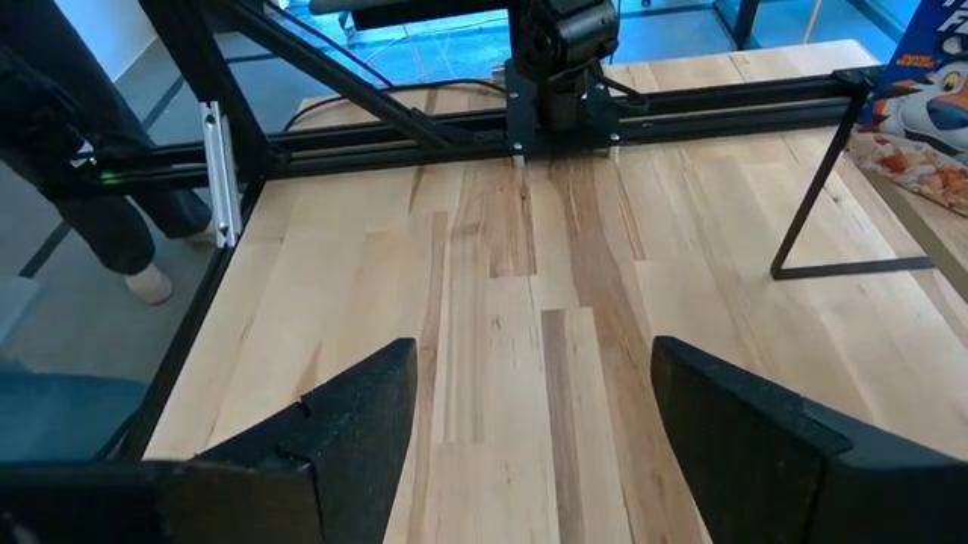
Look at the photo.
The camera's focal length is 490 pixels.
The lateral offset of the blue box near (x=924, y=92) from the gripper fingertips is 22.5 centimetres right.
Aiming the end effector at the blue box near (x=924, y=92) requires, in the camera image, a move up.
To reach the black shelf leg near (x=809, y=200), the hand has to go right.
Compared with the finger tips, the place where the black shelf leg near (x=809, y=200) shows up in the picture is higher.
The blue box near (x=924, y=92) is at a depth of 26.5 centimetres.
